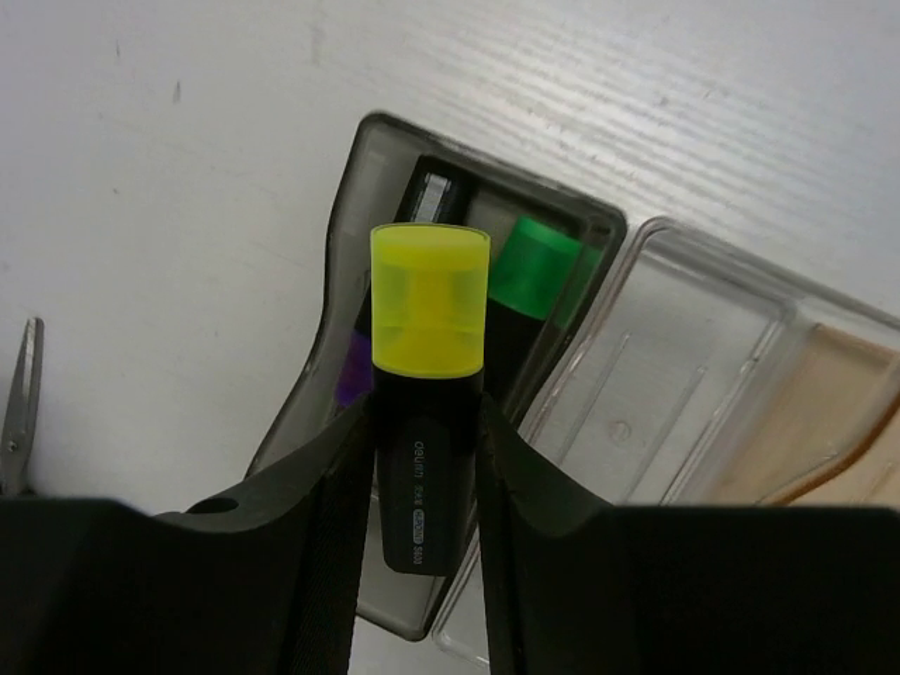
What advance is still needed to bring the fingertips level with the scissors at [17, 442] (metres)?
0.057
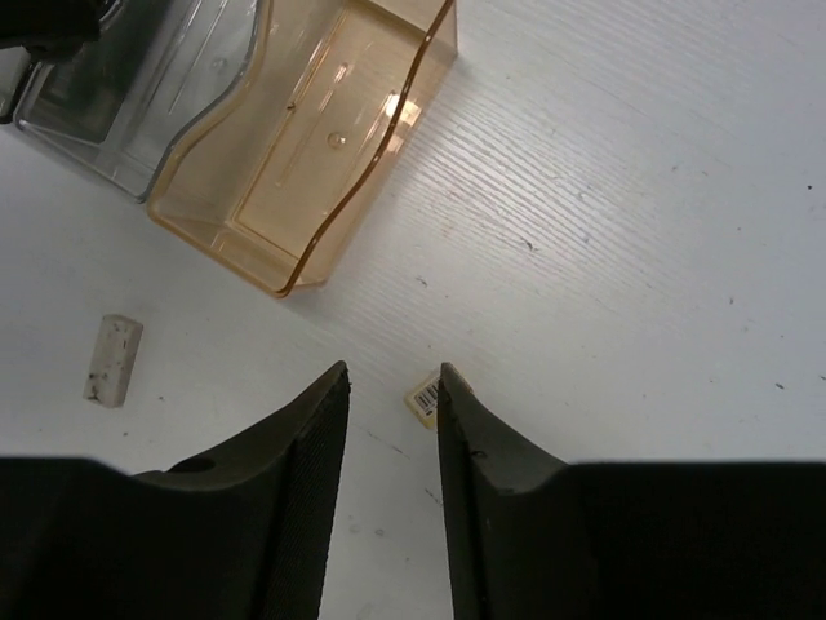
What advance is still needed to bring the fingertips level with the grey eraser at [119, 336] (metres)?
0.098
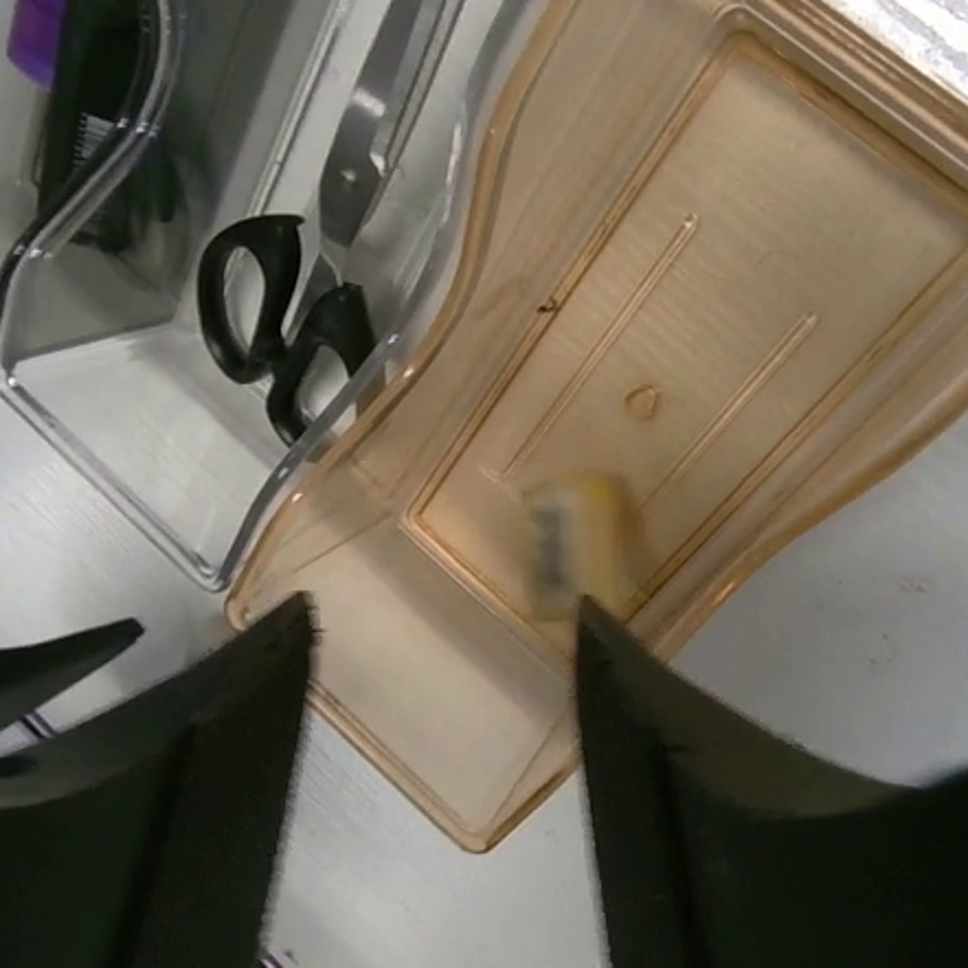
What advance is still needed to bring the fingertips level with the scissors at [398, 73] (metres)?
0.079
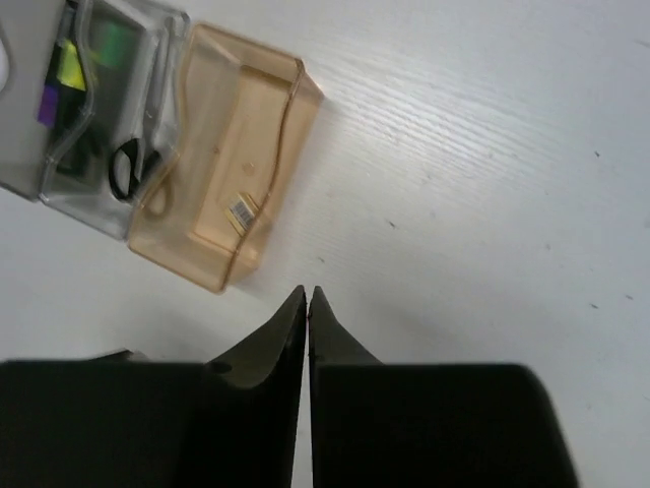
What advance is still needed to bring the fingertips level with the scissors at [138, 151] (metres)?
0.177
